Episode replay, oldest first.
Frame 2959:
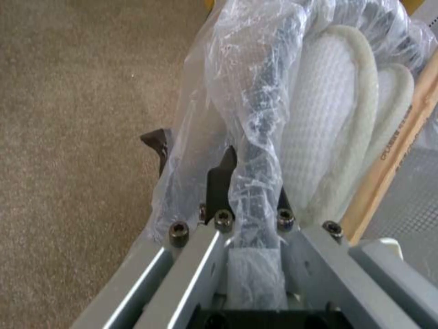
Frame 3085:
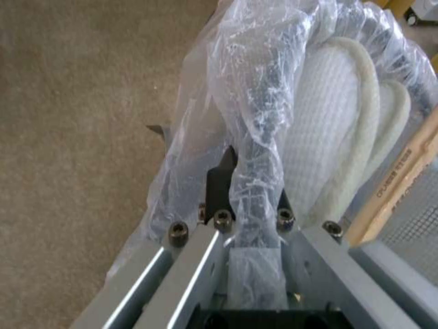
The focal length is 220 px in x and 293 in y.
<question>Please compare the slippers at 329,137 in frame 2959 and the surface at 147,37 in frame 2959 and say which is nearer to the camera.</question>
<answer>slippers at 329,137 in frame 2959</answer>
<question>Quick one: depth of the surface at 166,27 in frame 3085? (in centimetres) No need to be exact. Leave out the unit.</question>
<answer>61</answer>
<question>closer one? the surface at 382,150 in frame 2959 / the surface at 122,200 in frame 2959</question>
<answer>surface at 382,150 in frame 2959</answer>
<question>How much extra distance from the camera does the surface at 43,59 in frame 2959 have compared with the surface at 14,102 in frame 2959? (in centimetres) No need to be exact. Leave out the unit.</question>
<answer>5</answer>
